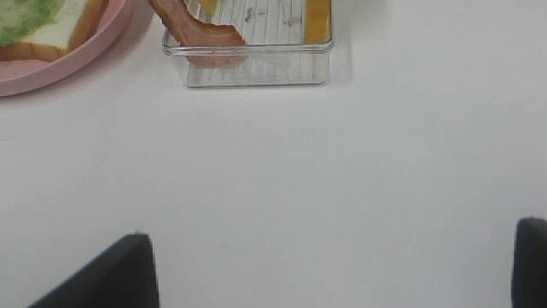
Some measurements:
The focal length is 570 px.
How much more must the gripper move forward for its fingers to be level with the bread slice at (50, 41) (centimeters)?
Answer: Roughly 37.4 centimeters
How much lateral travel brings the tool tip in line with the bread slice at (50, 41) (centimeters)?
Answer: 22.2 centimeters to the left
